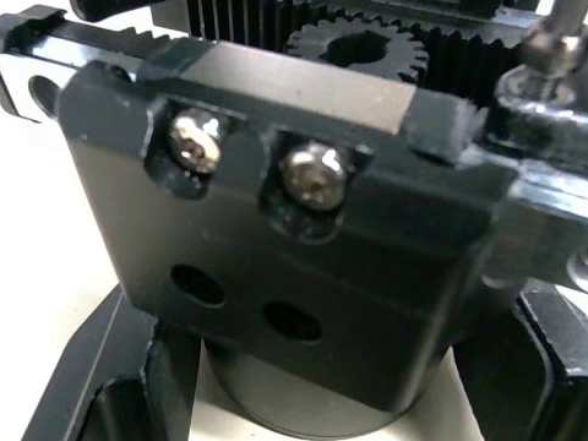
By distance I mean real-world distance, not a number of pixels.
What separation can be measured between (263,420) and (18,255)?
0.066m

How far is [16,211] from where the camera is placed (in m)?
0.114

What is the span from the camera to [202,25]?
0.231 ft

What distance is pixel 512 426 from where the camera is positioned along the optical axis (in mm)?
67

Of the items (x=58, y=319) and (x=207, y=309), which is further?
(x=58, y=319)

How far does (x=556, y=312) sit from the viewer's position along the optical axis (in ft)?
0.216

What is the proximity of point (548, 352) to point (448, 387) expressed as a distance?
0.035m

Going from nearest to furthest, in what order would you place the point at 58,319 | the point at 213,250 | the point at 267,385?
the point at 213,250 → the point at 267,385 → the point at 58,319

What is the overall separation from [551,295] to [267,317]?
1.69 inches

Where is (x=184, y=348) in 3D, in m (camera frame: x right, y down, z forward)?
(-0.017, 0.019, 0.073)

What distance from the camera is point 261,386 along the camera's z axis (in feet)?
0.235

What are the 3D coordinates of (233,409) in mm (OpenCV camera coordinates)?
(-11, 34, 87)

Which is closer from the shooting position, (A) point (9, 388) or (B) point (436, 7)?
(B) point (436, 7)

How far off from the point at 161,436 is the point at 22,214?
75 mm

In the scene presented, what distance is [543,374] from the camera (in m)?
0.061

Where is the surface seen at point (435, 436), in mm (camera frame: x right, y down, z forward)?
(25, 38, 87)

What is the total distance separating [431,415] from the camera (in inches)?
3.50

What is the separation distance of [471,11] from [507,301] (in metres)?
0.038

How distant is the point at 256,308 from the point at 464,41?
1.63 inches

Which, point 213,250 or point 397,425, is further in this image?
point 397,425

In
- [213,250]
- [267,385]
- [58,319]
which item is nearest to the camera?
[213,250]

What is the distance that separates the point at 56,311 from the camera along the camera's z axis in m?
0.097

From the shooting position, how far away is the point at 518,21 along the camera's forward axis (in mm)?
62
